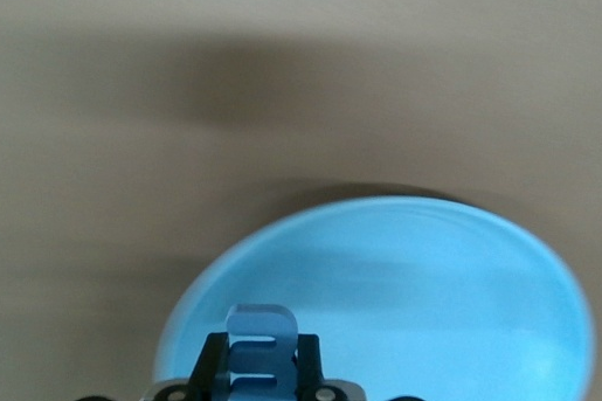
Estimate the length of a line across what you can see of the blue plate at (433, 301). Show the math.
Real size ≈ 18.0 cm
Opposite edges: (208, 268), (592, 357)
Size in the image = sqrt((592 - 208)^2 + (357 - 268)^2) = 394 px
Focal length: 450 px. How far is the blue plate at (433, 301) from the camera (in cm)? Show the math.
Distance = focal length * real size / size in the image = 450 * 18.0 / 394 = 20.6 cm
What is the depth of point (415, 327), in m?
0.221
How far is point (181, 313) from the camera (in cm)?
19.1
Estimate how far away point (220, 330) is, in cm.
20.6
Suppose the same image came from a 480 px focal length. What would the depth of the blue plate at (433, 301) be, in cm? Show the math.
Distance = focal length * real size / size in the image = 480 * 18.0 / 394 = 21.9 cm
